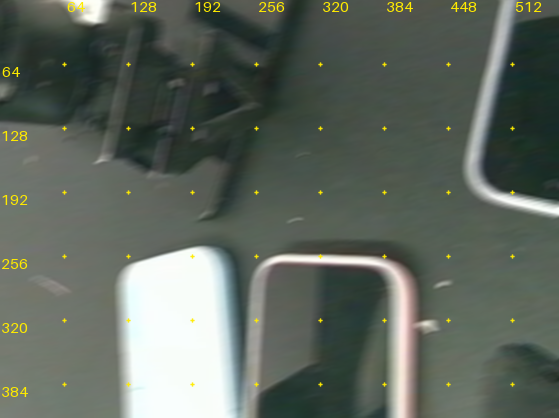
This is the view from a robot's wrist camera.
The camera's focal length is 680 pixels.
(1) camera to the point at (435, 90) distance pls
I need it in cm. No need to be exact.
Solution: 30 cm
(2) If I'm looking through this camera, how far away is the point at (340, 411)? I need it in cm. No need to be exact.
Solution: 30 cm
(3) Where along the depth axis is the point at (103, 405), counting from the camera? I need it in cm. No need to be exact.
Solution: 41 cm
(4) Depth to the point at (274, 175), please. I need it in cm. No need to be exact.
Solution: 35 cm
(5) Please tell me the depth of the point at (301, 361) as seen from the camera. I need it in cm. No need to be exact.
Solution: 31 cm
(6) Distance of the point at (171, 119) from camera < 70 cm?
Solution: Yes
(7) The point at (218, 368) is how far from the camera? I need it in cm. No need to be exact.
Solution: 35 cm
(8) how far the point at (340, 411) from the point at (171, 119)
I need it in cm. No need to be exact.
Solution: 14 cm
